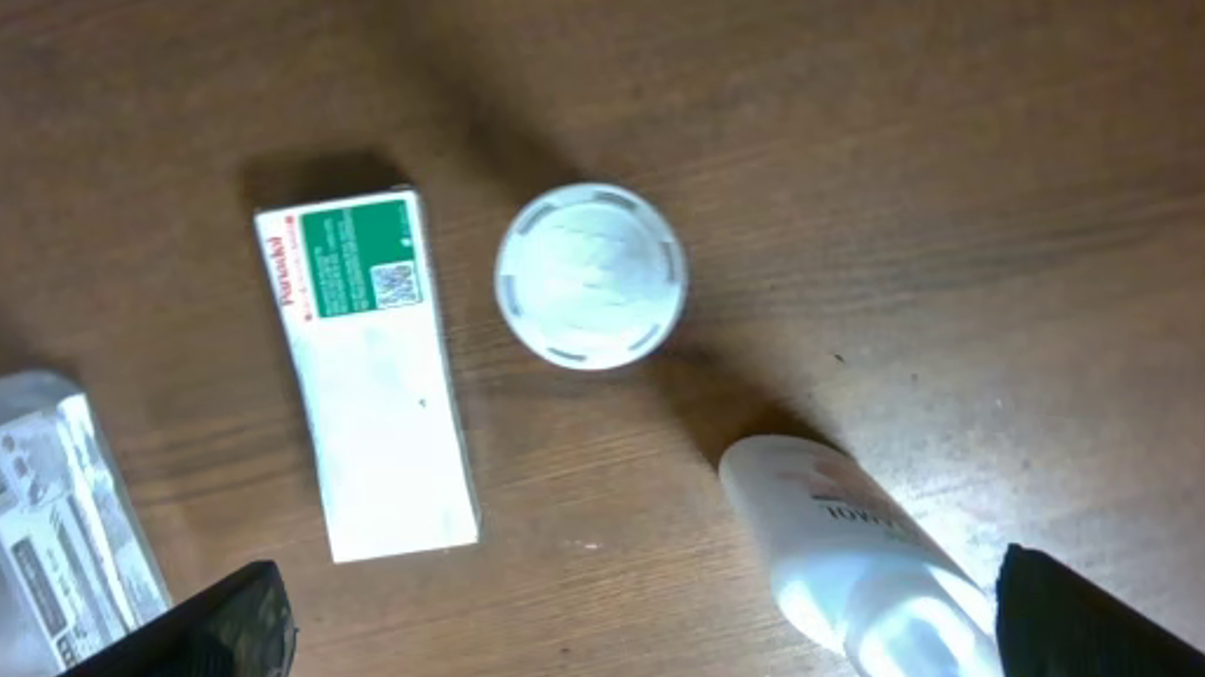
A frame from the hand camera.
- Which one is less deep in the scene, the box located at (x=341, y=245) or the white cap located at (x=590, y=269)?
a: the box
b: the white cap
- b
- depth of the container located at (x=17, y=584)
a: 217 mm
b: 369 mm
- a
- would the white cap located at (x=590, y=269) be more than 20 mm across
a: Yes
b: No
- a
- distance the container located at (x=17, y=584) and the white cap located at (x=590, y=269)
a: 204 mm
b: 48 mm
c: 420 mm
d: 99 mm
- a
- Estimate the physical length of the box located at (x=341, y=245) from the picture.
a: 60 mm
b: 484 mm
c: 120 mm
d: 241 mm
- c
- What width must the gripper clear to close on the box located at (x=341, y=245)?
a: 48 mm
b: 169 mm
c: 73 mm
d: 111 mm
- a
